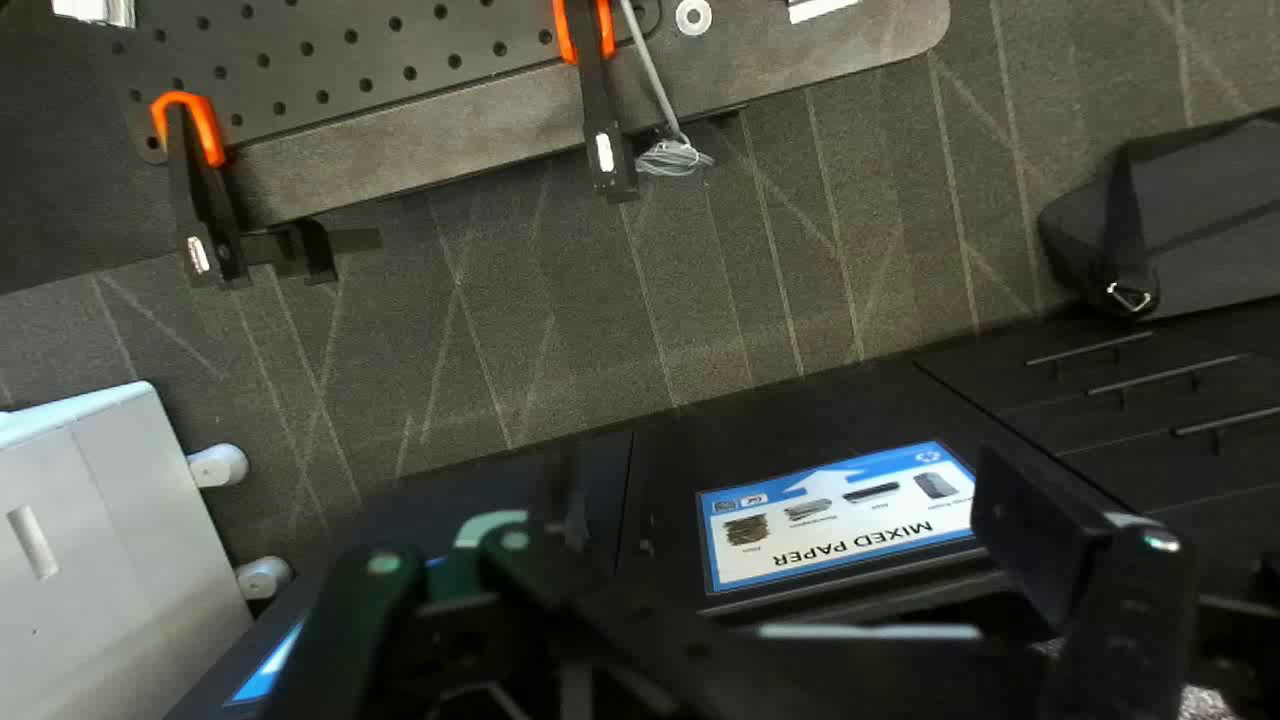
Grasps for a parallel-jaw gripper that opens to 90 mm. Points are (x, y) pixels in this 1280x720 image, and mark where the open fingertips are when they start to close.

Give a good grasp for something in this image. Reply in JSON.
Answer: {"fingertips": [[153, 190], [267, 228]]}

